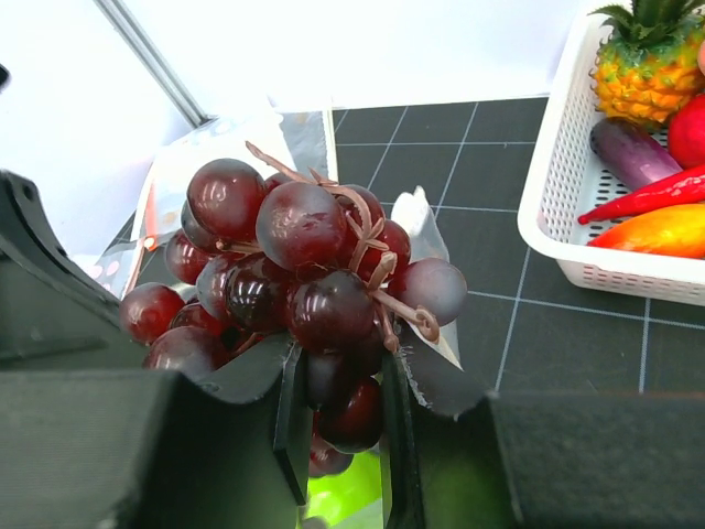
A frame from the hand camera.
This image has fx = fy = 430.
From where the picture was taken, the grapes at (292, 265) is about 9.8 cm away.
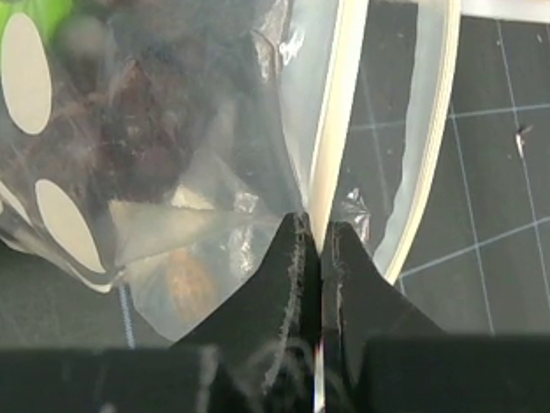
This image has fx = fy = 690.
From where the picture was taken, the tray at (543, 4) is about 46.7 cm away.
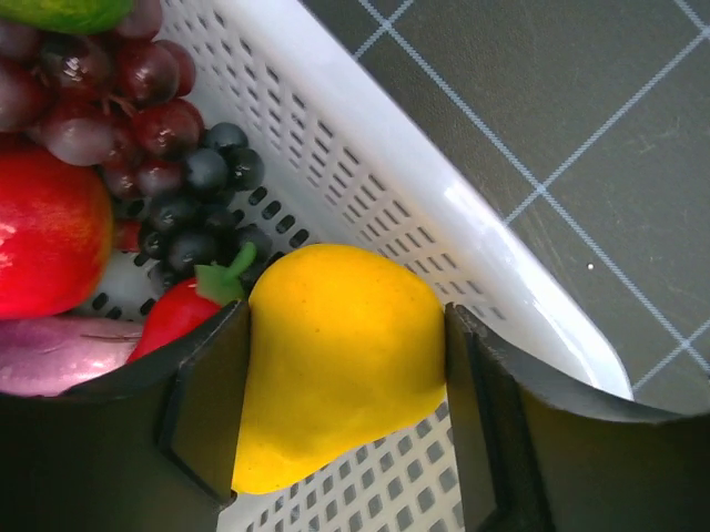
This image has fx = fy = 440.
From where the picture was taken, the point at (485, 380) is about 10.0 cm away.
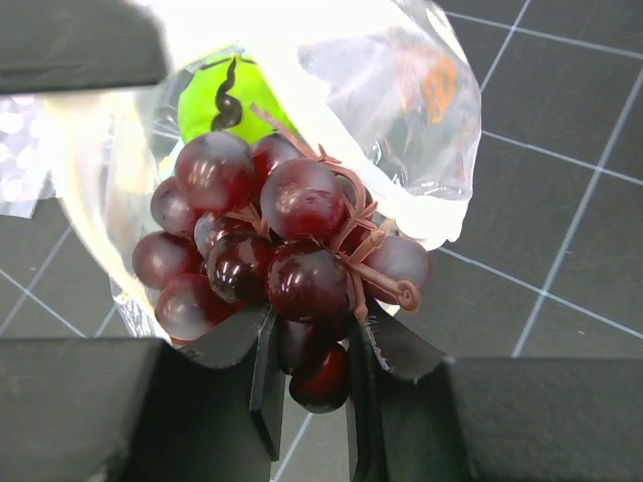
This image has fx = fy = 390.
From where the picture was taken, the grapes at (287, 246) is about 10.2 cm away.
